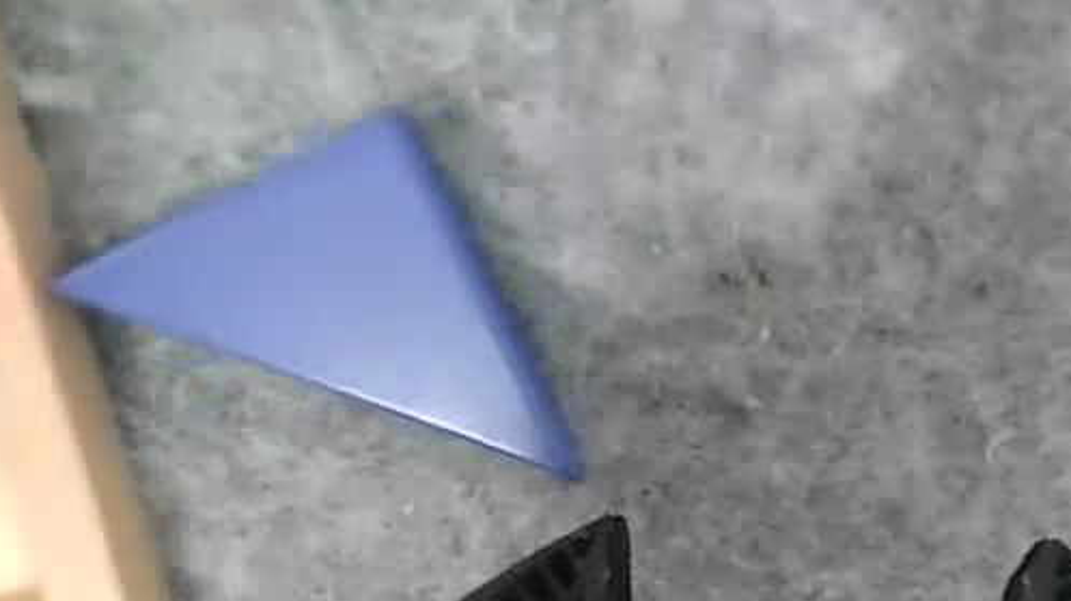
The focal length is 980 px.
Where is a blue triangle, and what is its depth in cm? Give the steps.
Location: (337, 287)
Opposite edges: (317, 384), (410, 124)
Span in pixels = √((410 − 317)² + (384 − 124)²) = 276 px
True span ≈ 3.4 cm
Distance from the camera = focal length × true span ÷ span in pixels = 980 × 3.4 ÷ 276 = 12.1 cm
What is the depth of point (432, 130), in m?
0.123
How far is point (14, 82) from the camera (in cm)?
12.2
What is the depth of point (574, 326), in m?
0.127
